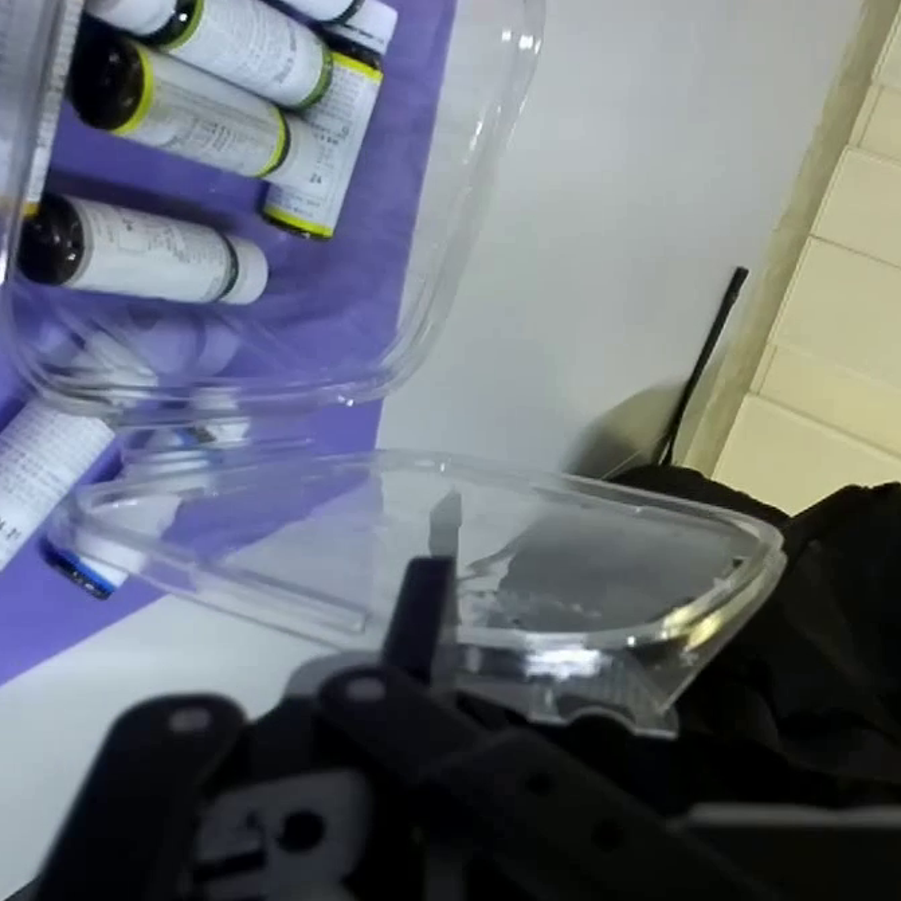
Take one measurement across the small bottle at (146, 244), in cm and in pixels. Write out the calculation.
Real span ~ 2.3 cm
Edge pixels: (136, 297), (153, 214)
Span in the image = sqrt((153 - 136)**2 + (297 - 214)**2) = 85 px
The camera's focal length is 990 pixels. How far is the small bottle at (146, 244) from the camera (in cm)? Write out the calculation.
Depth = focal length * real span / span in the image = 990 * 2.3 / 85 = 26.8 cm
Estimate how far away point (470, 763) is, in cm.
9.5
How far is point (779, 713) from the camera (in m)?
0.658
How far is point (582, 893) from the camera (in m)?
0.079
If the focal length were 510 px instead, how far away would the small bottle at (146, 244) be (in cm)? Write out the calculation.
Depth = focal length * real span / span in the image = 510 * 2.3 / 85 = 13.8 cm
